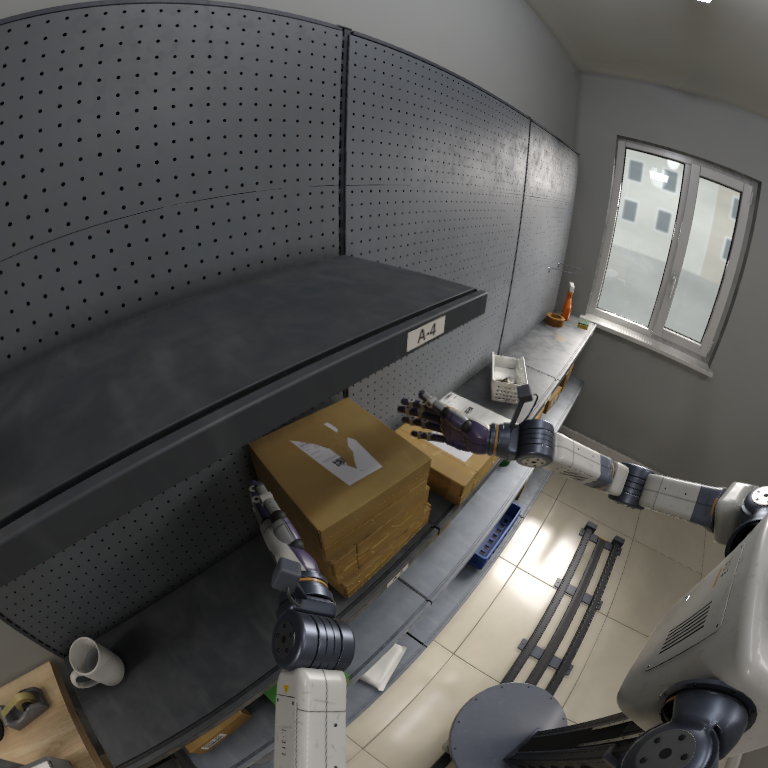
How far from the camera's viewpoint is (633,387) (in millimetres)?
2014

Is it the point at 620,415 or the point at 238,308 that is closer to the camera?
the point at 238,308

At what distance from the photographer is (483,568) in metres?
1.52

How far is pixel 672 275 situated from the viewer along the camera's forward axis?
1612 millimetres

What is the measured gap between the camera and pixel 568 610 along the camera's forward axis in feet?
4.51

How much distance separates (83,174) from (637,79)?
2.52 meters

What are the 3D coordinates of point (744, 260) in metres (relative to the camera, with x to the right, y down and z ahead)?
(2.105, -0.721, 1.221)

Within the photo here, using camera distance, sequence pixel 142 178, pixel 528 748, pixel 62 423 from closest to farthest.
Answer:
pixel 62 423 < pixel 142 178 < pixel 528 748

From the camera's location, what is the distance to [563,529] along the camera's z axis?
1.84 metres

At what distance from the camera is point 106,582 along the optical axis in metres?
0.45

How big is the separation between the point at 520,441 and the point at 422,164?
2.019 feet

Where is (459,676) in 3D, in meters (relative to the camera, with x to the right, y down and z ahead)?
(0.332, 1.286, 1.173)

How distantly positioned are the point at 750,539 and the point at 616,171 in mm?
2241

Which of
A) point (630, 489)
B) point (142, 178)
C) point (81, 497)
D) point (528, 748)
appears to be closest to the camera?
point (81, 497)

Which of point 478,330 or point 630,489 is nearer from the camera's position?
point 630,489

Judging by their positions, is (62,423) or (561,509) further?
(561,509)

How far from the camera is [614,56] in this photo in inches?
38.57

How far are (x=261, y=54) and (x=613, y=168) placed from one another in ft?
6.99

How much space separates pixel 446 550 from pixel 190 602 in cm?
85.5

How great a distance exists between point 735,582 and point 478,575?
1448 mm

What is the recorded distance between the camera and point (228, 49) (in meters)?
0.30

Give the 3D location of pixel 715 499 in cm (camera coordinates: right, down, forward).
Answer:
(58.4, 20.4, 41.1)

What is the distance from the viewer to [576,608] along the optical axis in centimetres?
137.7
